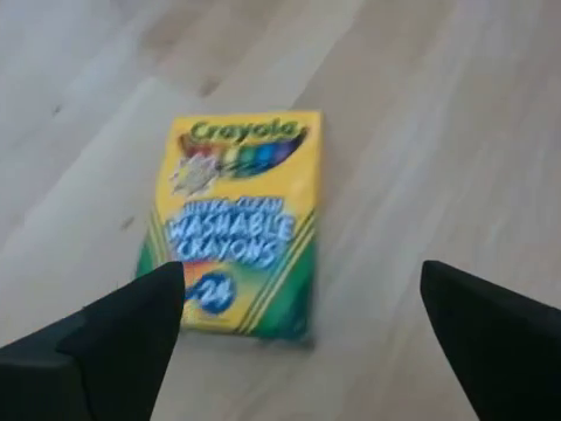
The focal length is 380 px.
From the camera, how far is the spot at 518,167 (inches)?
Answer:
7.5 in.
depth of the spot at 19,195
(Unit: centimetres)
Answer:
21.6 cm.
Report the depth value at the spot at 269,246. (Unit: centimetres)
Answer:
15.7 cm.
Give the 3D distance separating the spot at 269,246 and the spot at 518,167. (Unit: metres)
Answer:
0.133 m.
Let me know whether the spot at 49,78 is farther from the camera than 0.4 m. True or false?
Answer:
False.
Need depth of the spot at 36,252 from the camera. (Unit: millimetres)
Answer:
199 mm.
